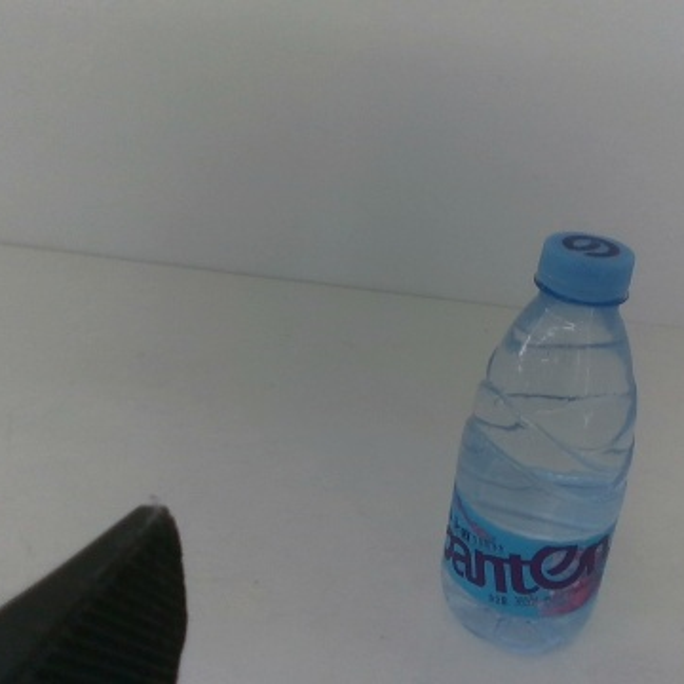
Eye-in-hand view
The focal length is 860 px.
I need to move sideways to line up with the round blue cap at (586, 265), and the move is 53 millimeters right.
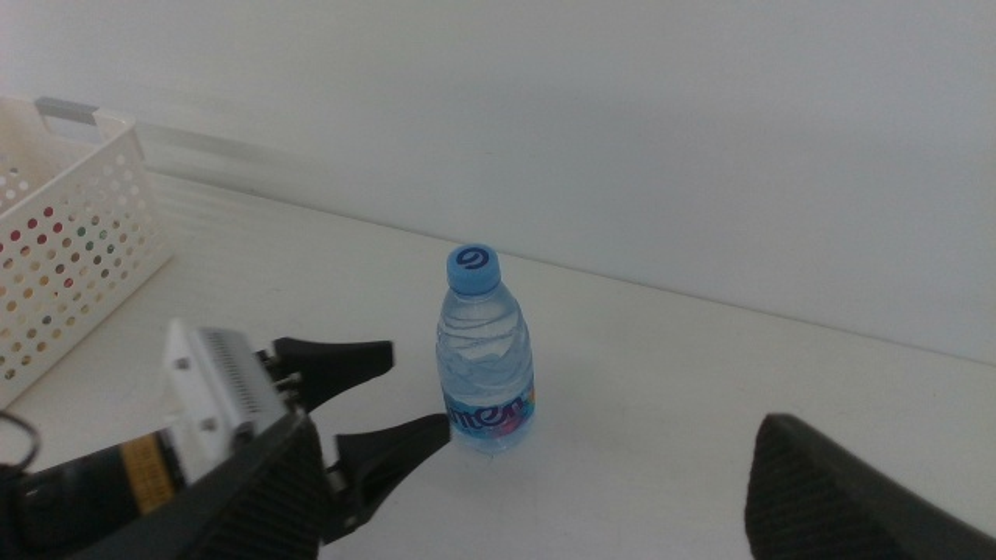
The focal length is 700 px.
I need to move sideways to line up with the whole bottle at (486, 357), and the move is 16 millimeters left.
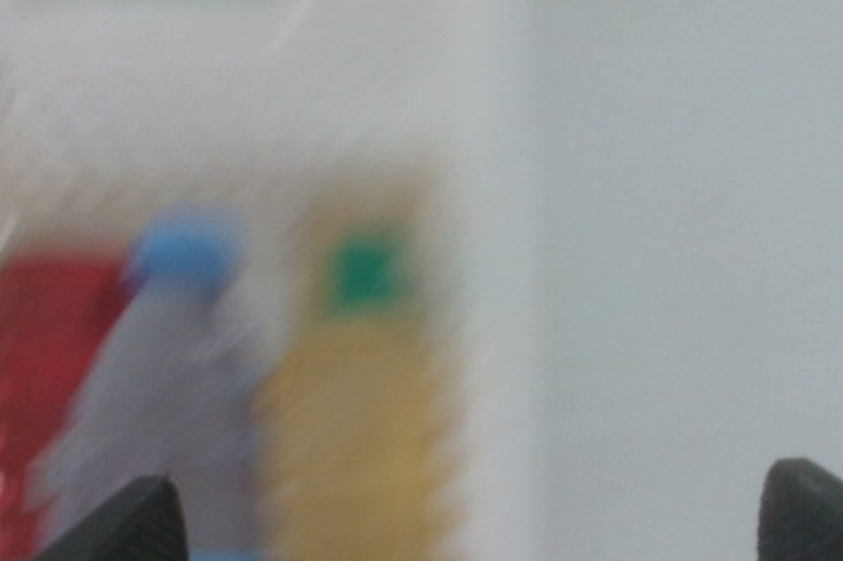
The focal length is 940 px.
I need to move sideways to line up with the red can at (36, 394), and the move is 140 millimeters left.
